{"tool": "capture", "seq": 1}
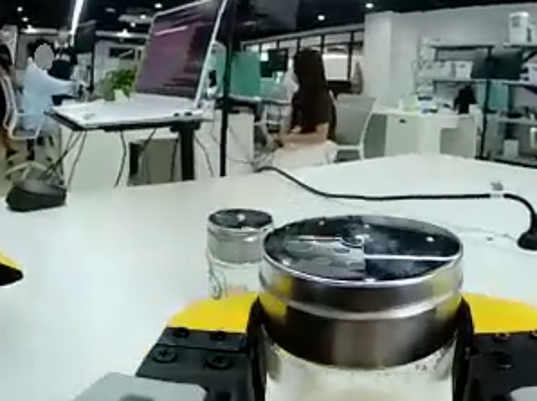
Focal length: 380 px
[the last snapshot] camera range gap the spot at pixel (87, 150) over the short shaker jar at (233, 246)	1663 millimetres.
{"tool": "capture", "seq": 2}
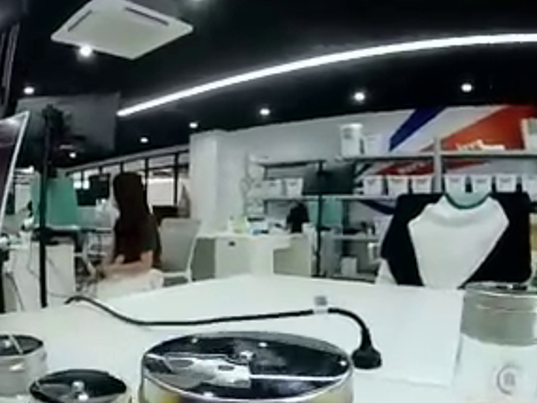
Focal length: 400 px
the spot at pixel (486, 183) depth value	4246 millimetres.
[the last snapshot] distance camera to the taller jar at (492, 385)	166 millimetres.
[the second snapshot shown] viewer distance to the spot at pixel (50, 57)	3776 millimetres.
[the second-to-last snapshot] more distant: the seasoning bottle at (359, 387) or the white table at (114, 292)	The white table.
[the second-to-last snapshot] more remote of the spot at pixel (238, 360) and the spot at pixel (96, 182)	The spot at pixel (96, 182).
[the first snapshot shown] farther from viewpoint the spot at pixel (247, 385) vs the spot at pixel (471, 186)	The spot at pixel (471, 186).
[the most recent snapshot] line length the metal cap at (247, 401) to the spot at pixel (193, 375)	17 millimetres.
